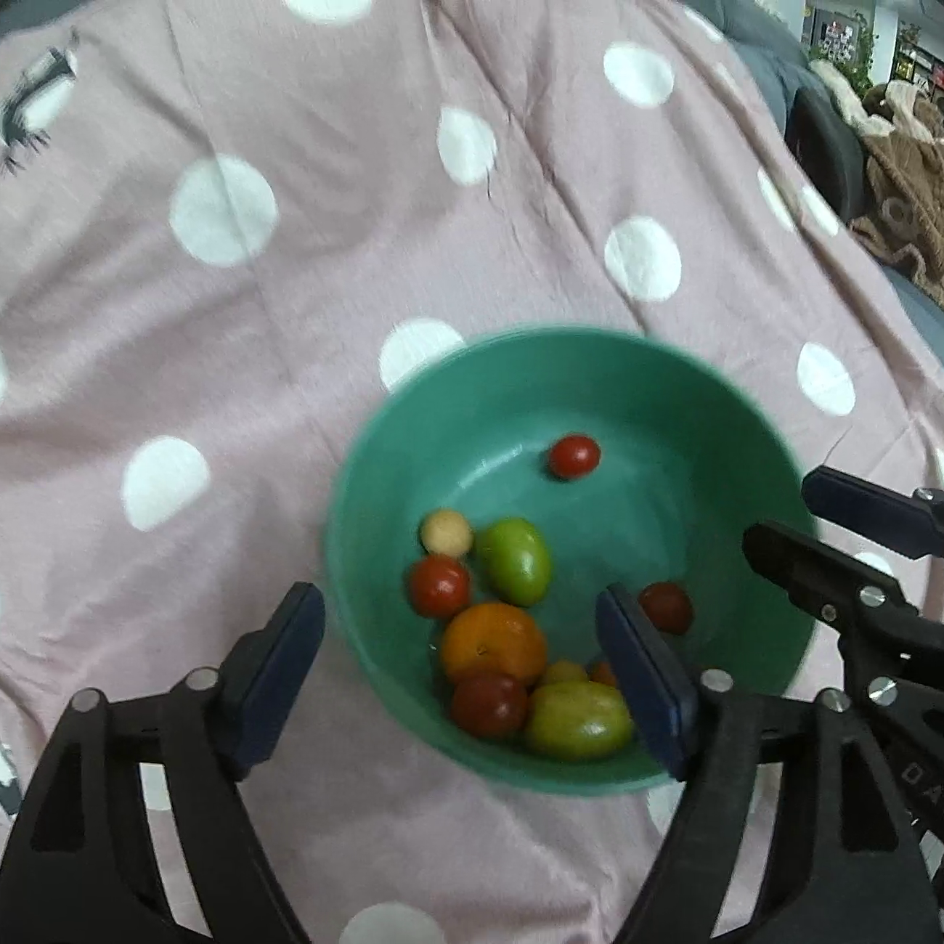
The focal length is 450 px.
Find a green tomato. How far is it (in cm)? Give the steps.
Location: (513, 561)
Endpoints: (496, 520), (535, 604)
Span in pixels = √((535 - 496)² + (604 - 520)²) = 93 px
True span ≈ 4.4 cm
Distance from the camera = focal length · true span / span in pixels = 450 · 4.4 / 93 = 21.3 cm
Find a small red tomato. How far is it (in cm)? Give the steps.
Location: (574, 457)
Endpoints: (546, 470), (598, 444)
Span in pixels = √((598 - 546)² + (470 - 444)²) = 58 px
True span ≈ 3.4 cm
Distance from the camera = focal length · true span / span in pixels = 450 · 3.4 / 58 = 26.4 cm
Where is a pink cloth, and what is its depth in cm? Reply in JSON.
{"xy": [245, 327], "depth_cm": 25.6}
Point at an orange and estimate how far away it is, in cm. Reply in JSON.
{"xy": [493, 642], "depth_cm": 17.4}
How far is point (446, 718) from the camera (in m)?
0.153
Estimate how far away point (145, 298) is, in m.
0.200
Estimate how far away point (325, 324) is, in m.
0.290
